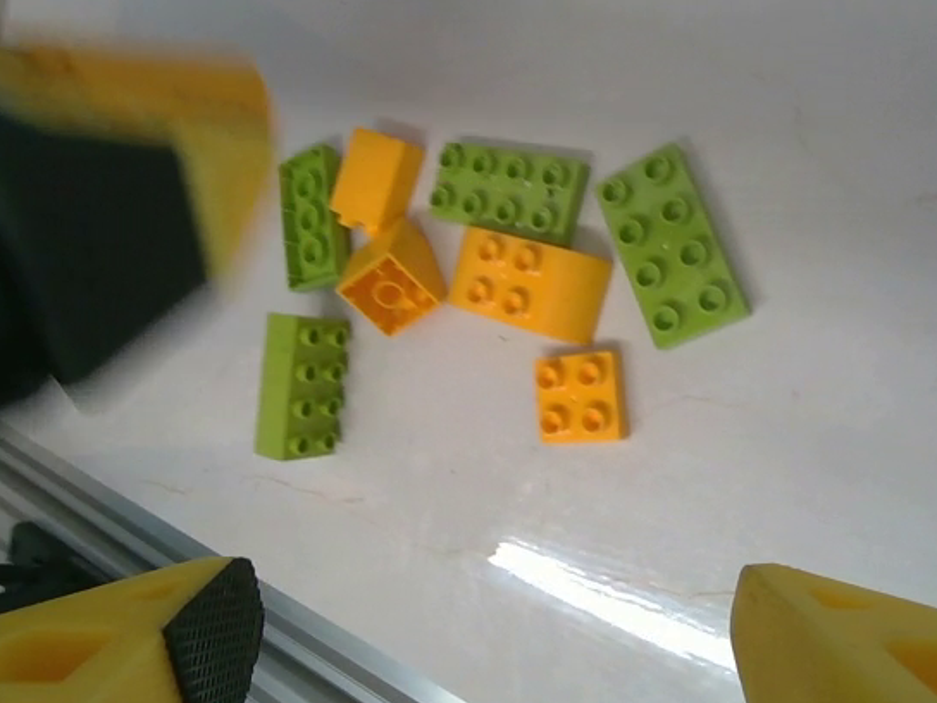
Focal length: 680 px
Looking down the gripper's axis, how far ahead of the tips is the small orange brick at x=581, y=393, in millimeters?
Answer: 141 mm.
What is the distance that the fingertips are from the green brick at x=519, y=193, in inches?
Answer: 7.4 in.
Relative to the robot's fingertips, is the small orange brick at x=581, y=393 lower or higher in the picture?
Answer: Higher.
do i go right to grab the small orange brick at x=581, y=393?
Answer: Yes.
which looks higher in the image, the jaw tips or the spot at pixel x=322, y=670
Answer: The jaw tips.
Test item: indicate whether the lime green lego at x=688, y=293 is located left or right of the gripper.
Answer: Right.
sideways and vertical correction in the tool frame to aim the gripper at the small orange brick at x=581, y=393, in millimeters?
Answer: Right by 32 mm, down by 50 mm.
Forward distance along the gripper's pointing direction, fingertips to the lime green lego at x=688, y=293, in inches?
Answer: 5.4 in.
